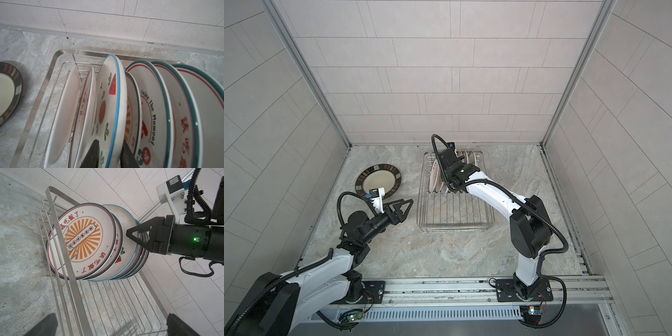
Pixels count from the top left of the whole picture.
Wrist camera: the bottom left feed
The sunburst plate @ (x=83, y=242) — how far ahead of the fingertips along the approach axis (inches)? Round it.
8 in
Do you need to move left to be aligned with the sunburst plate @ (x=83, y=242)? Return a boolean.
true
